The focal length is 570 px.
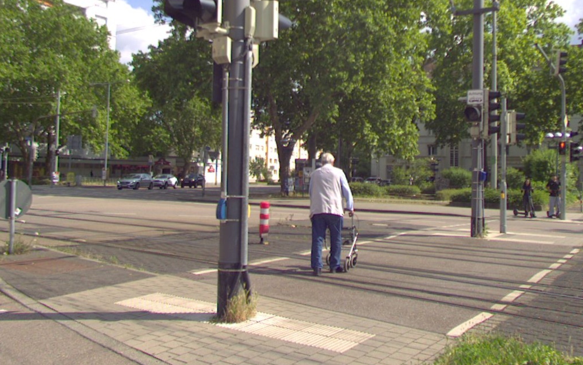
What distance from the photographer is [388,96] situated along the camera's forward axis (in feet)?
111

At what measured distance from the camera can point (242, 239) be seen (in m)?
13.0

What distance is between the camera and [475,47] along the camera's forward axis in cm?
5430

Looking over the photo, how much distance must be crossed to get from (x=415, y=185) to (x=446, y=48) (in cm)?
1884

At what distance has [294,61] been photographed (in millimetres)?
32918

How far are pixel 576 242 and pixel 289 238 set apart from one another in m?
6.78

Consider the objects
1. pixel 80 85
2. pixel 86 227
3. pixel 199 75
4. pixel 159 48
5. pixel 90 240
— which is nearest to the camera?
pixel 90 240

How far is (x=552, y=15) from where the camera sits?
205ft

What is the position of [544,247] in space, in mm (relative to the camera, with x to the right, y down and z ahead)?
(5285, 1311, 11940)

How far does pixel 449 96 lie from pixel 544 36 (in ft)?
43.3

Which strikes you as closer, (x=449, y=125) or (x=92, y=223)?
(x=92, y=223)

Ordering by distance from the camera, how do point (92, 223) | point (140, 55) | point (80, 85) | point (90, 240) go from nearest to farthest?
1. point (90, 240)
2. point (92, 223)
3. point (140, 55)
4. point (80, 85)

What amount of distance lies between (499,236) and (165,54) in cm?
2634

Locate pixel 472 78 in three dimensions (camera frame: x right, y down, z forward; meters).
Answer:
(18.41, -10.22, 57.10)

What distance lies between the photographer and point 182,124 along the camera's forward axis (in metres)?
79.4

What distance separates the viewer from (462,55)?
216ft

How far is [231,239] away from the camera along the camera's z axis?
42.1 ft

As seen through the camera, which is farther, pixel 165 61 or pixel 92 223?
pixel 165 61

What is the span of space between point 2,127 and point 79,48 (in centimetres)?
1254

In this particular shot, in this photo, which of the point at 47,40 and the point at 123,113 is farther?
the point at 123,113

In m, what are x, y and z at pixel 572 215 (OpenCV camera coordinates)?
(12.77, 1.44, 25.88)

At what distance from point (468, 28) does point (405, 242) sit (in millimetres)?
52249

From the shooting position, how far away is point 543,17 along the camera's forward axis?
60.7 meters
